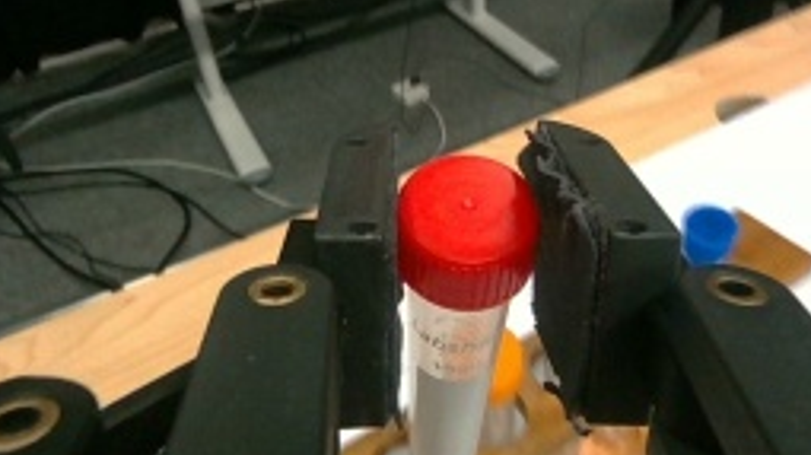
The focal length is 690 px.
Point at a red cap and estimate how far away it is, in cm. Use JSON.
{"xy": [469, 205], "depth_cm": 8.8}
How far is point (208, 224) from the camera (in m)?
1.371
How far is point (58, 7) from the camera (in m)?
1.910
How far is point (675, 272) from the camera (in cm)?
7.3
